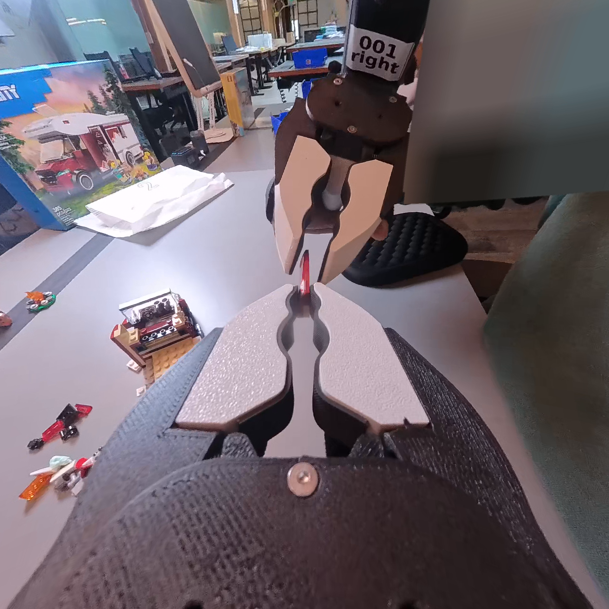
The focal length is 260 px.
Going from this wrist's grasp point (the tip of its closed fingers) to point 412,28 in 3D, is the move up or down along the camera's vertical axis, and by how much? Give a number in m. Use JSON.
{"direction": "up", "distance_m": 0.142}

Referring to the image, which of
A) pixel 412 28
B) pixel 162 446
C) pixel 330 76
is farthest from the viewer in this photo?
pixel 330 76

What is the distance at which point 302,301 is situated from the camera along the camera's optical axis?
139mm

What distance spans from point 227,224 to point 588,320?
47.2 centimetres

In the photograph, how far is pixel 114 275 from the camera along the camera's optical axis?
38.7 cm

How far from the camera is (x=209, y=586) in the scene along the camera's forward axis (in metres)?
0.038

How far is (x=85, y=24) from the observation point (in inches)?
150.74

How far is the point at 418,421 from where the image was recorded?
65mm

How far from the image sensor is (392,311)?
0.297 m

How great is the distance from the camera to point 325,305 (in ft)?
0.358

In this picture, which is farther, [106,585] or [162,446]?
[162,446]

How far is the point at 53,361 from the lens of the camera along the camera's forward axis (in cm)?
28.5

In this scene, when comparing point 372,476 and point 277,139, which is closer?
point 372,476

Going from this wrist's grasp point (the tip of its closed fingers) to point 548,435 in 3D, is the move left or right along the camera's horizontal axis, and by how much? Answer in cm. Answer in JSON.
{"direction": "right", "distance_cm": 17.2}

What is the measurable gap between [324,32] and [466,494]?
6971 mm

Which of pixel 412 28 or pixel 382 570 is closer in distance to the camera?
pixel 382 570

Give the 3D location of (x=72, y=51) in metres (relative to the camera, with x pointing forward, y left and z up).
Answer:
(3.891, 3.529, 3.852)

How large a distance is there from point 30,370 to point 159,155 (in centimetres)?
359.9

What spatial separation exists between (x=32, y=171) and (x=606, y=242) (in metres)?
0.744

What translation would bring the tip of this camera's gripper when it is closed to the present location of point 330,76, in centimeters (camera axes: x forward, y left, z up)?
(3.6, -1.9, 15.1)

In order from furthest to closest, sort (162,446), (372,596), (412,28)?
(412,28)
(162,446)
(372,596)

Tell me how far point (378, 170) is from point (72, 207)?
1.996 feet

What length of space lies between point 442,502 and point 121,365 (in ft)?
1.048

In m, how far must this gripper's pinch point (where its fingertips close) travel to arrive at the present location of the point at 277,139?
0.103

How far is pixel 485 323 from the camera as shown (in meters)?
0.266

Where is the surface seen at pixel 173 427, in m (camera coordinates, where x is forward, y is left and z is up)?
(0.063, 0.032, -0.030)

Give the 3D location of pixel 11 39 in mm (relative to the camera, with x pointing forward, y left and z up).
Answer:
(3416, 3920, 3543)
